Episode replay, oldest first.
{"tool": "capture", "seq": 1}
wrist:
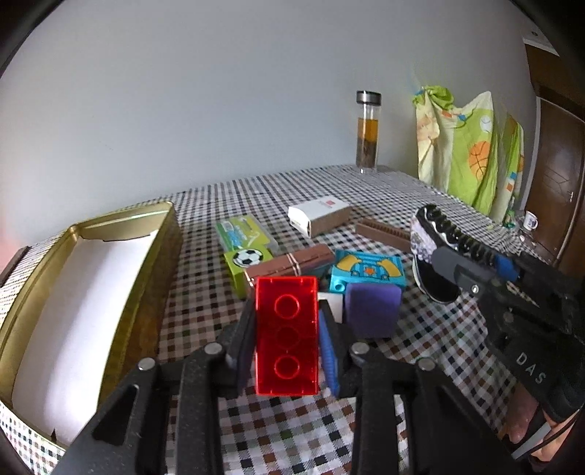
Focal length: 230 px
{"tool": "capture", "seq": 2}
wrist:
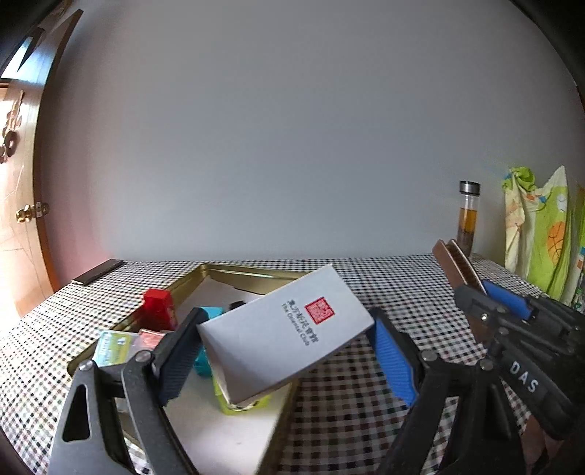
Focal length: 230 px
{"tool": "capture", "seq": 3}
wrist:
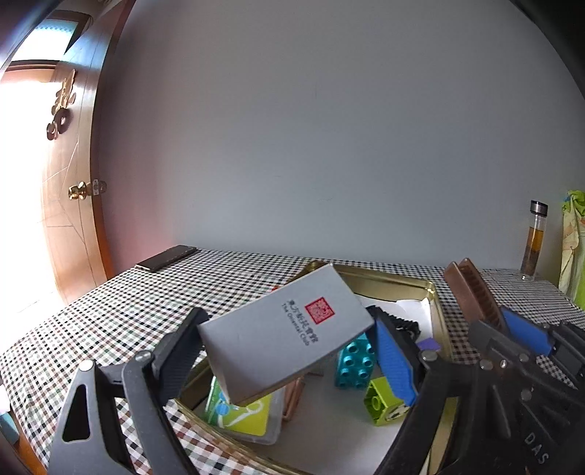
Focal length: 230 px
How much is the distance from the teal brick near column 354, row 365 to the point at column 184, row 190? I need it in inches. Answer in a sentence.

Taking depth into account, the teal brick near column 354, row 365 and the point at column 184, row 190 are 23.0 in apart.

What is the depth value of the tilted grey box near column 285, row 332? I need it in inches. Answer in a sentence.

The z-distance from the camera to the tilted grey box near column 285, row 332 is 3.8 in.

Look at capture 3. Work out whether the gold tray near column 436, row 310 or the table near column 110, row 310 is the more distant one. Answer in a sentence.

As for the gold tray near column 436, row 310 and the table near column 110, row 310, the farther away is the table.

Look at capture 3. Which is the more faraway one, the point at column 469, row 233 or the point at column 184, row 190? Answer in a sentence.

Between the point at column 469, row 233 and the point at column 184, row 190, the object deeper in the scene is the point at column 184, row 190.

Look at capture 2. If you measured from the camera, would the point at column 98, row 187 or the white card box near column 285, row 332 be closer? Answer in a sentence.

Out of the point at column 98, row 187 and the white card box near column 285, row 332, closest to the camera is the white card box near column 285, row 332.

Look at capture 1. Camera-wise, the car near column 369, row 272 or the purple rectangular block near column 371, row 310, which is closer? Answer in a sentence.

Comparing how far the car near column 369, row 272 and the purple rectangular block near column 371, row 310 are from the camera, the nearer is the purple rectangular block.

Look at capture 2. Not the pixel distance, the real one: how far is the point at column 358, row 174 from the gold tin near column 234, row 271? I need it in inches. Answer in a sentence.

The distance of the point at column 358, row 174 from the gold tin near column 234, row 271 is about 13.5 in.

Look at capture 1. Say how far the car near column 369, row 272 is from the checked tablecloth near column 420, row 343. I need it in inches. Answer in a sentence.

Between the car near column 369, row 272 and the checked tablecloth near column 420, row 343, the distance is 2.9 in.

